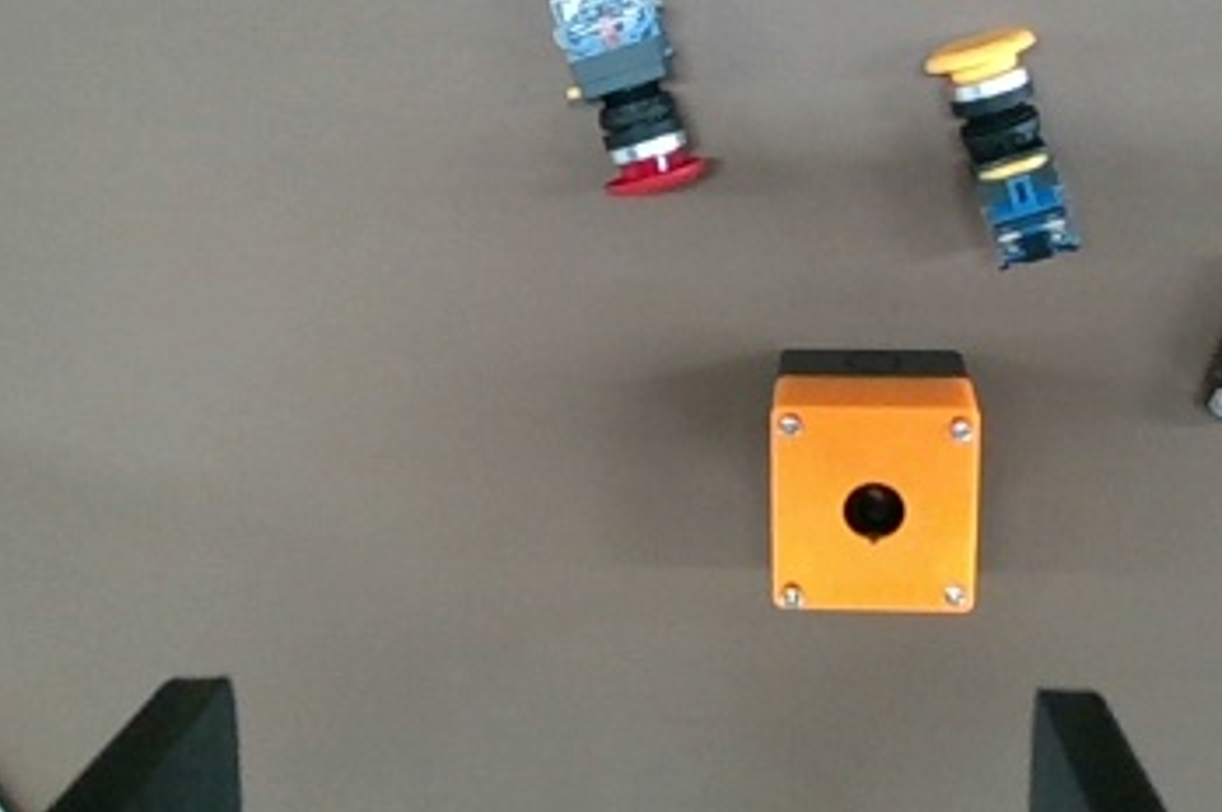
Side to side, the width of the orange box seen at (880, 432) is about 2.8 inches.
